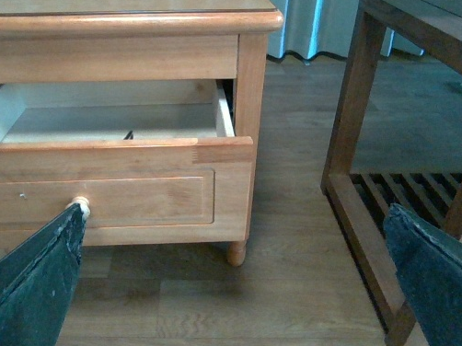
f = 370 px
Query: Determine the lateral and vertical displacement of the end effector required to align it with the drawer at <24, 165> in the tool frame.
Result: It's 7.3 in to the left and 5.8 in down in the gripper's frame.
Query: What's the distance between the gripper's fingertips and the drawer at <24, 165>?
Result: Distance is 12.9 in.
